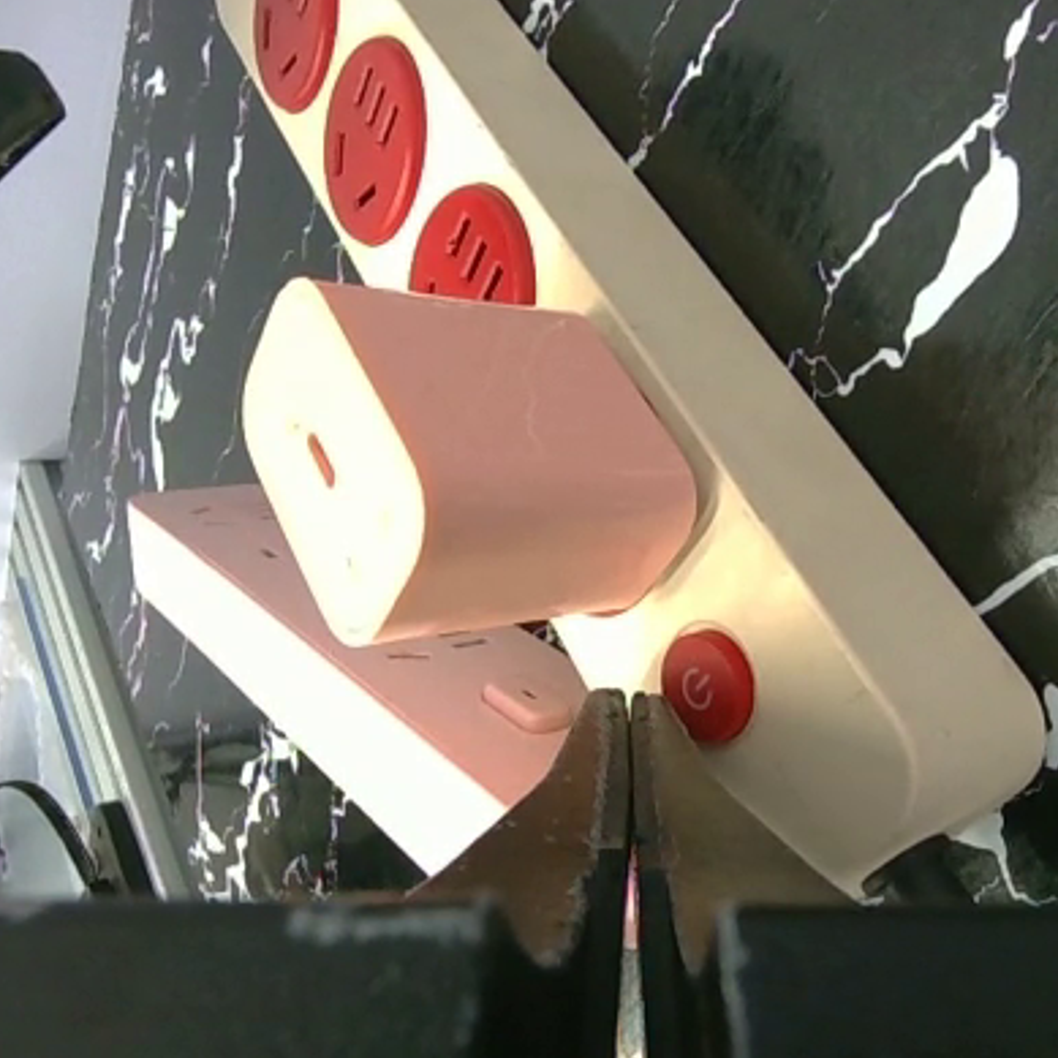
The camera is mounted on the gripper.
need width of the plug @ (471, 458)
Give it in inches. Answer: 2.0
